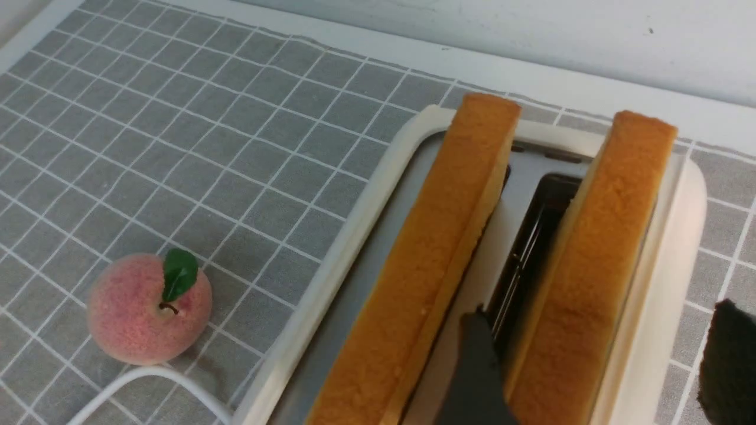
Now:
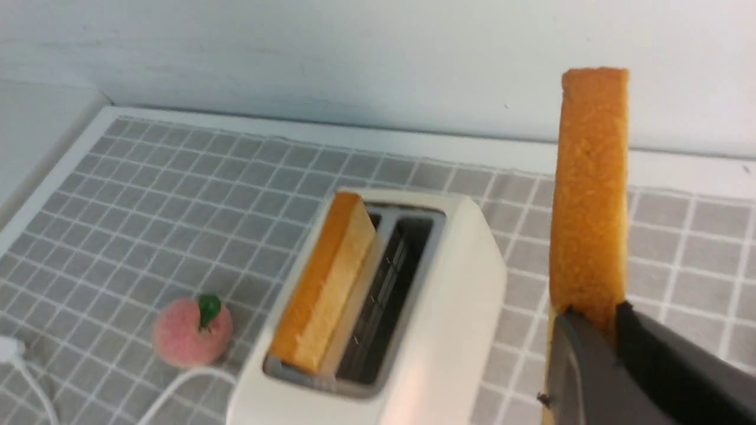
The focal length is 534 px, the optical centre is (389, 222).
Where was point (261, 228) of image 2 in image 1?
[270, 163]
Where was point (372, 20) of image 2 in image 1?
out of view
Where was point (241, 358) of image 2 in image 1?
[218, 356]
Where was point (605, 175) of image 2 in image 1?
moved
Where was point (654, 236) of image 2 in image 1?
out of view
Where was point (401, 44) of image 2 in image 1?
out of view
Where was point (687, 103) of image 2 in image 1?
out of view
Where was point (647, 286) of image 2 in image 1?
out of view
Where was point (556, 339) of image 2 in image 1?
on the gripper
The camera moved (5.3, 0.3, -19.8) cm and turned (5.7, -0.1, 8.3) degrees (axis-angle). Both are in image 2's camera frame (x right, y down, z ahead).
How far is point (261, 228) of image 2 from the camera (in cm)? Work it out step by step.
Same point in image 1: (270, 163)
Lens distortion: small
With the camera's turn undone = (270, 163) rotated by (-5.7, 0.1, -8.3) degrees = (268, 234)
Disparity in x = 268 − 261 = 7 px, too small to triangulate
Estimated depth ≈ 66.0 cm
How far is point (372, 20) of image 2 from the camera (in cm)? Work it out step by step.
Same point in image 1: out of view, so can't triangulate
Estimated depth ≈ 51.4 cm
